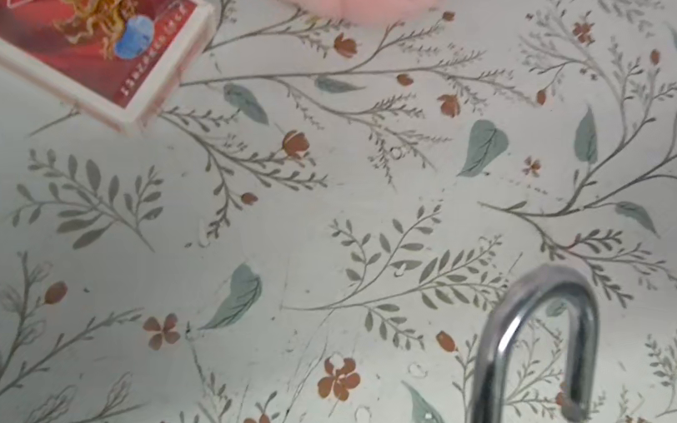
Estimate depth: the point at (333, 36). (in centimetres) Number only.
26.6
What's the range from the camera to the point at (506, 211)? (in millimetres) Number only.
257
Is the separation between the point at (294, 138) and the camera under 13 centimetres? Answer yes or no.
no
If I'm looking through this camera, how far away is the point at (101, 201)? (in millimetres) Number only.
227
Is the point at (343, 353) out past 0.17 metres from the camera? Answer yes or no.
yes
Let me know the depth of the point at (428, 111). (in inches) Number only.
10.4
